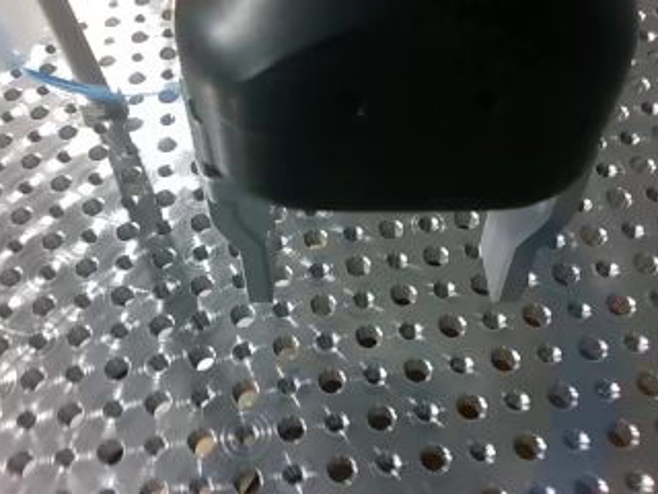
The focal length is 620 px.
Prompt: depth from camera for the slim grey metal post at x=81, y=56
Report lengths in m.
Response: 0.252

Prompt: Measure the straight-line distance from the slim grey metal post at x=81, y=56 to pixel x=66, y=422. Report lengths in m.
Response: 0.142

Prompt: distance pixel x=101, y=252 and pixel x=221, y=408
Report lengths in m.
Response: 0.080

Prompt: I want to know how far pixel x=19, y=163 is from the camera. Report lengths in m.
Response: 0.263

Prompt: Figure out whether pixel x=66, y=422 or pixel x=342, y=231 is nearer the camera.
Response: pixel x=66, y=422

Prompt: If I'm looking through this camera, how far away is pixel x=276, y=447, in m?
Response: 0.192

